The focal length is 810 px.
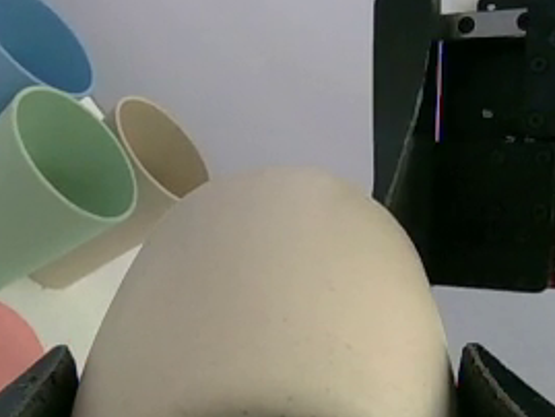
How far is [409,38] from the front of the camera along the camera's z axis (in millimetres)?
266

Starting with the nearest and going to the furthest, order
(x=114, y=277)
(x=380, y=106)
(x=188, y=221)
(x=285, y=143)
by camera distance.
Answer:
(x=188, y=221) < (x=380, y=106) < (x=114, y=277) < (x=285, y=143)

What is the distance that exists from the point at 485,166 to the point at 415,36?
0.161 feet

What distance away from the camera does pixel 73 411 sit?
0.388 feet

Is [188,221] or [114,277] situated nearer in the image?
[188,221]

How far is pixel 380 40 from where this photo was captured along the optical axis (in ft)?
0.89

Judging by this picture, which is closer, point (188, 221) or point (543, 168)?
point (188, 221)

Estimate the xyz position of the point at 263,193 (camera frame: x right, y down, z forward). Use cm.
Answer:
(-0.3, -0.3, 15.4)

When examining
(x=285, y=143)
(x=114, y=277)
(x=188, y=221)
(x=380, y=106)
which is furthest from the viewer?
(x=285, y=143)

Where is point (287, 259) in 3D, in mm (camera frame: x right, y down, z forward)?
(2, 8, 130)

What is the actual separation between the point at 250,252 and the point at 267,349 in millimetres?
28

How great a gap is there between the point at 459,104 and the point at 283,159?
1.740 feet

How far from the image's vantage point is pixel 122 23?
0.83 metres

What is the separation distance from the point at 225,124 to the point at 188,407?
73.5 cm

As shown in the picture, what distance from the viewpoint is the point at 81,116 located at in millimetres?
479

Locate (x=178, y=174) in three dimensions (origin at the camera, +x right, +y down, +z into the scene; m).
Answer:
(-0.070, -0.023, 0.573)

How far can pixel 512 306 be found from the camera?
79.6cm

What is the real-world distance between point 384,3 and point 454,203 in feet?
0.23

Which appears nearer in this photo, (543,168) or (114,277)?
(543,168)

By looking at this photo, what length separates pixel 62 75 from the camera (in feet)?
1.73

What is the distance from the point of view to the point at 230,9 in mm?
798

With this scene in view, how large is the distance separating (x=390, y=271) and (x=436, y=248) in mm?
148

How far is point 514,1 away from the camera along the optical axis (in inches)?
10.97
